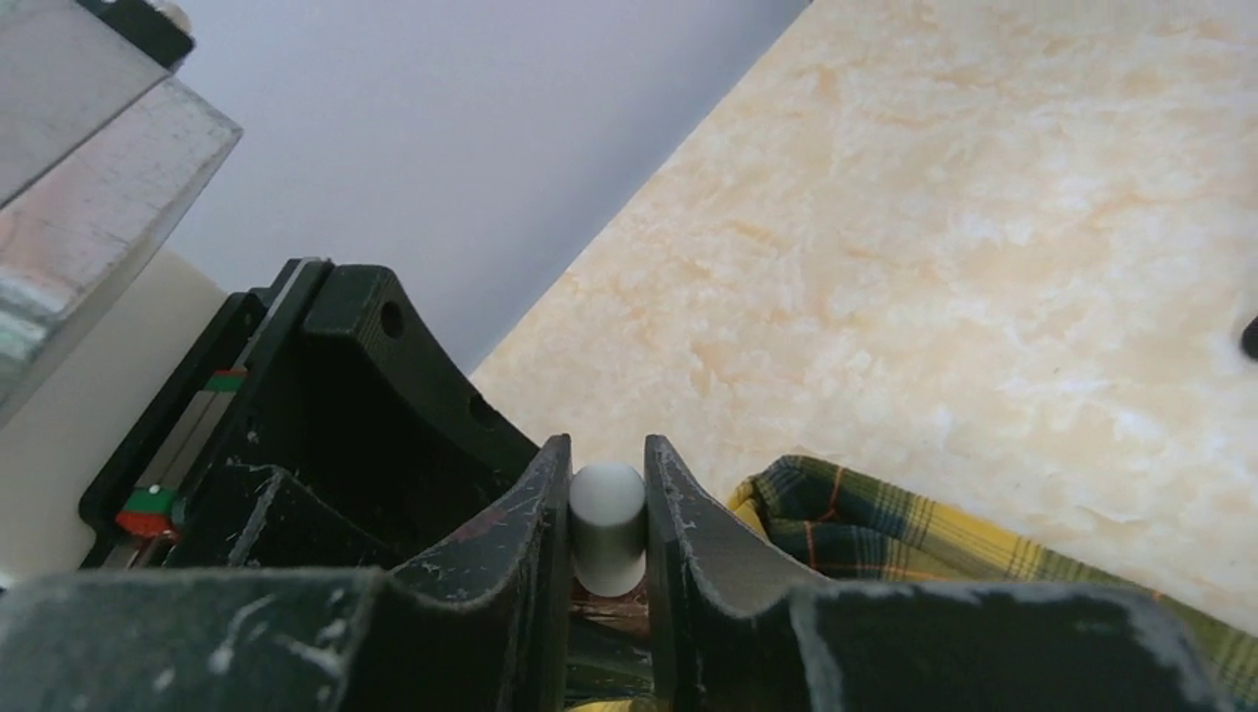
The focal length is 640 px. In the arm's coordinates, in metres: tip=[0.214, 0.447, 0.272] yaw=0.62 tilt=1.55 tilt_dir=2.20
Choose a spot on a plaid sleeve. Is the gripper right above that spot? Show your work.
Plaid sleeve: pixel (853, 525)
Where the gripper would land: (612, 448)
Gap right in the picture ≈ 0.021 m
Gap up in the picture ≈ 0.065 m (as if seen from straight overhead; perspective puts the point's pixel below the landing spot)
Picture right, in the arm's axes = (cos(yaw), sin(yaw)) = (cos(0.62), sin(0.62)) = (0.814, 0.581)
Picture up, in the arm's axes = (-sin(yaw), cos(yaw)) = (-0.581, 0.814)
Move = gap right × picture right + gap up × picture up = 0.021 × (0.814, 0.581) + 0.065 × (-0.581, 0.814) = (-0.021, 0.065) m
Target = tip + move = (0.214, 0.447) + (-0.021, 0.065) = (0.193, 0.512) m
Distance to move = √((-0.021)² + 0.065²) = 0.068 m
Lined up (within 0.02 m)? 0.068 ≥ 0.02, so no
